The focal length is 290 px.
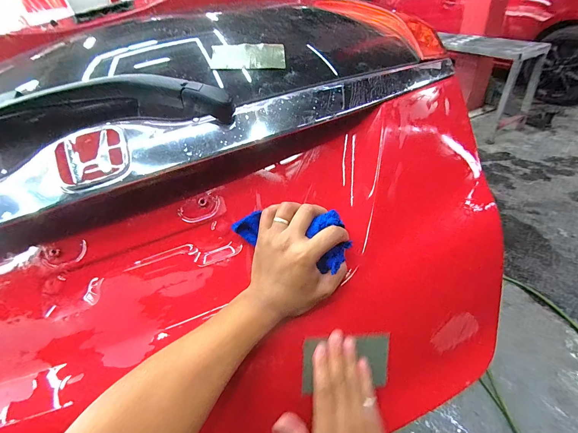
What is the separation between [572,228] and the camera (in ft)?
5.920

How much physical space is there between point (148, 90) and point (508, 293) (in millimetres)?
1899

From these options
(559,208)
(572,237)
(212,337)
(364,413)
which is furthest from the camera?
(559,208)

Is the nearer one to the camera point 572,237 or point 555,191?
point 572,237

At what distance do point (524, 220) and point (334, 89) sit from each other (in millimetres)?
2120

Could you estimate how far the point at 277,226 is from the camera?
0.356 m

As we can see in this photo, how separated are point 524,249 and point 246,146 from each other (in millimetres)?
1966

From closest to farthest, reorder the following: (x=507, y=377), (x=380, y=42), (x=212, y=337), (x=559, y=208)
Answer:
(x=212, y=337) < (x=380, y=42) < (x=507, y=377) < (x=559, y=208)

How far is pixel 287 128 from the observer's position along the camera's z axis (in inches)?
16.08

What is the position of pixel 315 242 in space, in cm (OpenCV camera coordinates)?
(3.0, 3.0, 33.1)

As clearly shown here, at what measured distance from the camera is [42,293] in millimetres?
394

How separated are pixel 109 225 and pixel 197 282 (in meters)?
0.149

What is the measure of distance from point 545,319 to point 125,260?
6.048 ft

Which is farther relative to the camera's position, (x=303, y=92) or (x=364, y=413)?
(x=303, y=92)

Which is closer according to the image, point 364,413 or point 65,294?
point 364,413

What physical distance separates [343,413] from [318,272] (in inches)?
6.56

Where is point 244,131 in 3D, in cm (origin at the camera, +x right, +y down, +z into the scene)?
(-6.1, -11.6, 39.5)

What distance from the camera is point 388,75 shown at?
1.572 feet

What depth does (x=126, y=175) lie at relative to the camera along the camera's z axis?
1.204 feet

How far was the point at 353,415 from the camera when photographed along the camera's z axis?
13.49 inches

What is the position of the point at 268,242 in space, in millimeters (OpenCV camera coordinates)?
(-25, 32, 355)

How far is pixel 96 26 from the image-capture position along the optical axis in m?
0.677

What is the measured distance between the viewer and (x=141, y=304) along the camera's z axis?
392 mm
